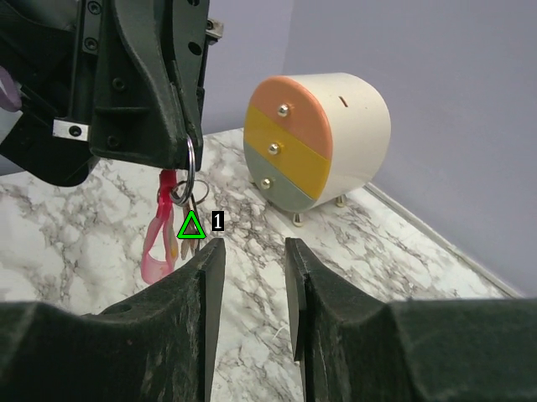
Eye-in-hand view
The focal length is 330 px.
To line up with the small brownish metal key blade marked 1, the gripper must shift left.
